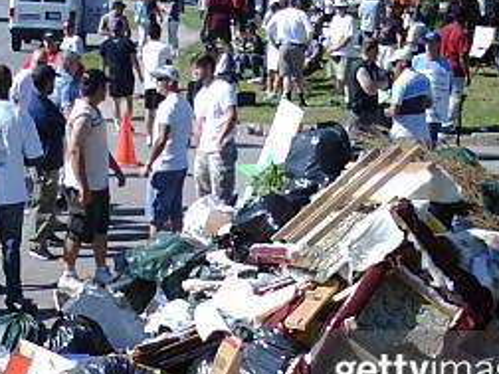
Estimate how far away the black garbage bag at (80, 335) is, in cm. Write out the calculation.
Opposite edges: (47, 345), (112, 349)
True span ≈ 38.9 cm
Span in pixels = √((112 - 47)² + (349 - 345)²) = 65 px
Focal length ≈ 1260 px
Depth = focal length · true span / span in pixels = 1260 · 38.9 / 65 = 754.1 cm
